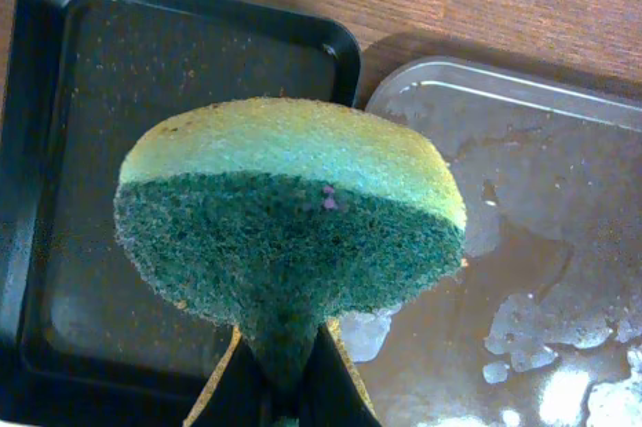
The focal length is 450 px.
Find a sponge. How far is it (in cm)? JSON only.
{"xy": [291, 218], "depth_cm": 7.0}
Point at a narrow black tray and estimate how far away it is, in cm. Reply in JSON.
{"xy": [138, 48], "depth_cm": 27.9}
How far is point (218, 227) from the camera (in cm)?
7.3
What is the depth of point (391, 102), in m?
0.292
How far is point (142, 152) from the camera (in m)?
0.078
